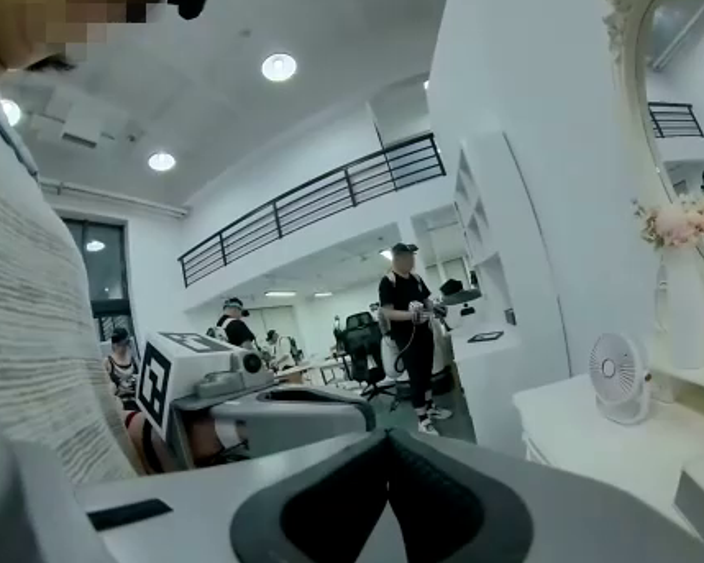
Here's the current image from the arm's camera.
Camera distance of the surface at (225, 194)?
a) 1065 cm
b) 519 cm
b
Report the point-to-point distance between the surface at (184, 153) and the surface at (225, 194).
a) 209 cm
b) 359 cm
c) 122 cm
c
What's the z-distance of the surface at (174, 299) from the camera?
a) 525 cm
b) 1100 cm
a
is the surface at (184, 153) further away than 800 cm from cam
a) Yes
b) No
b
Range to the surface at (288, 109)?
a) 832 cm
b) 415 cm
b
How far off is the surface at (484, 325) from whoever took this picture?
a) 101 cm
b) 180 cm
b
